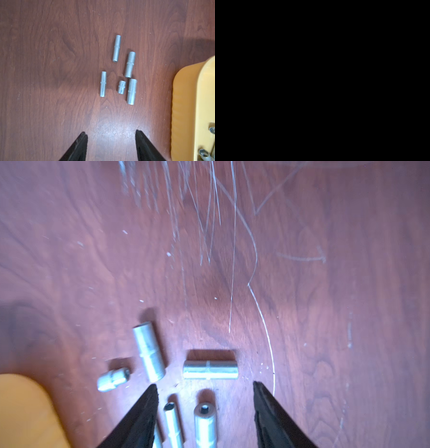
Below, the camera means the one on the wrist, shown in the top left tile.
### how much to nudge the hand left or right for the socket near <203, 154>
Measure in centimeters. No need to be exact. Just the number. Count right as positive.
21

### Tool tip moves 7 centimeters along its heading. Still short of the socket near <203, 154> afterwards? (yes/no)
No.

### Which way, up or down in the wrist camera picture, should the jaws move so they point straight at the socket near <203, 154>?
down

